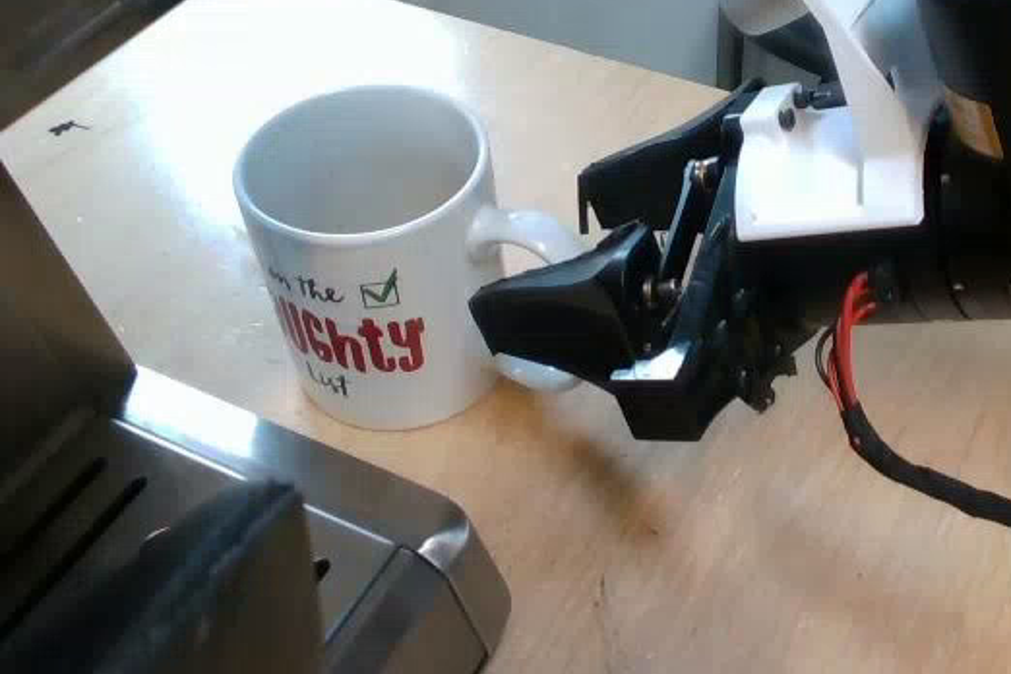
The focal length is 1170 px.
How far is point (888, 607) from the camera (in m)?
0.36
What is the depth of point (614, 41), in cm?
136.1
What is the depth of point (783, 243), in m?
0.30
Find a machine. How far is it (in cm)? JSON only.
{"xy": [399, 576], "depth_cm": 30.8}
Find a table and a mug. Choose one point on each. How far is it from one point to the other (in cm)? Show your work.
Table: pixel (640, 84), depth ~ 56.2 cm
Mug: pixel (368, 256), depth ~ 35.2 cm
Difference across the image ~ 12.0 cm
Depth difference = 56.2 - 35.2 = 21.0 cm
Distance = sqrt(difference across the image**2 + depth difference**2) = sqrt(12.0**2 + 21.0**2) = 24.2 cm
